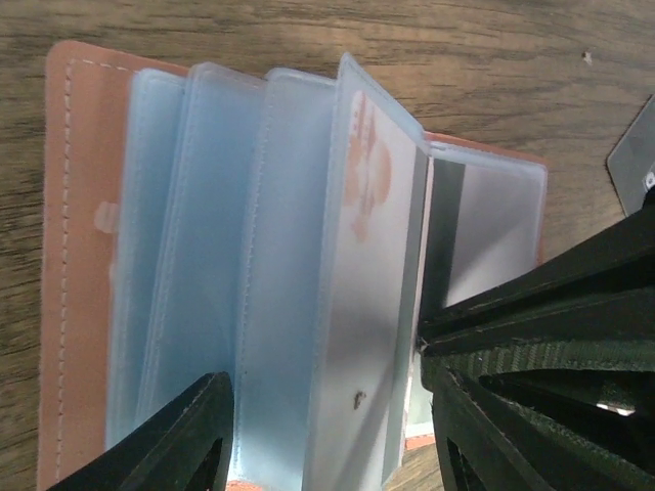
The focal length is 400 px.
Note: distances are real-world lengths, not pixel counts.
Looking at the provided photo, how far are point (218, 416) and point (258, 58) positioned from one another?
0.278 feet

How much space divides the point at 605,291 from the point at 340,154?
0.09 meters

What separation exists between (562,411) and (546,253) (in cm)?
7.6

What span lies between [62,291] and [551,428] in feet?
0.40

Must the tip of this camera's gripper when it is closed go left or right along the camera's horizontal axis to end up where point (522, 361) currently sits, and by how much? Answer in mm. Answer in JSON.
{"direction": "right", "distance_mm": 46}

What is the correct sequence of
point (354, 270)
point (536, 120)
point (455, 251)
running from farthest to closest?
1. point (536, 120)
2. point (455, 251)
3. point (354, 270)

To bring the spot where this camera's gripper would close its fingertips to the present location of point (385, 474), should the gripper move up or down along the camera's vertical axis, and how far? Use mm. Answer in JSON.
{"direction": "down", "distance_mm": 22}

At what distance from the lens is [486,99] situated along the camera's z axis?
0.14m

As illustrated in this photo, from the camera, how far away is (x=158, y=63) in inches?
3.49

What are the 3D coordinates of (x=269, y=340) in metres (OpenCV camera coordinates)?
(-0.013, 0.019, 0.084)

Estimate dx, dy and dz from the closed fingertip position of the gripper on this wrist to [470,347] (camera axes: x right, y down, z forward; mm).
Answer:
(35, -9, 8)

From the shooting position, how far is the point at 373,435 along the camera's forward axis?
0.300 feet

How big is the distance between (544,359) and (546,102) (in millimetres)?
108

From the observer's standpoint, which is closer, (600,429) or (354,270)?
(354,270)

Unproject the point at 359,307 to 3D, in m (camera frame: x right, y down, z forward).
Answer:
(0.006, 0.012, 0.082)

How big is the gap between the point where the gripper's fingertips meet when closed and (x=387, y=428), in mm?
16

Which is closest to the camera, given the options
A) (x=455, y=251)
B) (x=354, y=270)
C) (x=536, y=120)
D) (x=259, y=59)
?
(x=354, y=270)

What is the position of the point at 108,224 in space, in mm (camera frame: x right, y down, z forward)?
(-47, -5, 85)

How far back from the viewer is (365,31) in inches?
4.48

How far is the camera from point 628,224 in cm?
11.0

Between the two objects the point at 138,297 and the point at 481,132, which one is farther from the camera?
the point at 481,132

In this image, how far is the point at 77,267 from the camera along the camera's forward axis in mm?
84

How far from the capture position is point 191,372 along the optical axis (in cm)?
8.6

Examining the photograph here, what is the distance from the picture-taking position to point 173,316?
8.4cm

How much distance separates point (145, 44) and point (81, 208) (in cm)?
3.9

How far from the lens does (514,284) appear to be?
114 millimetres

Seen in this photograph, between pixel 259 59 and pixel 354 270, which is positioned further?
pixel 259 59
